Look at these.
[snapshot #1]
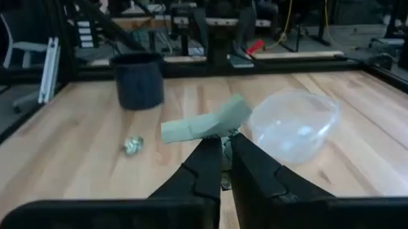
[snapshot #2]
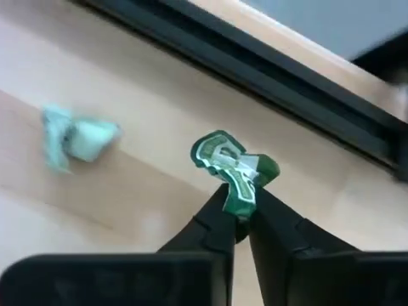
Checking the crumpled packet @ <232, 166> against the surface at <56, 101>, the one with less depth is the crumpled packet @ <232, 166>.
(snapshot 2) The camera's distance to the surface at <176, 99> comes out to 13.7 cm.
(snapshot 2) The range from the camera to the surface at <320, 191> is 14.0 cm.
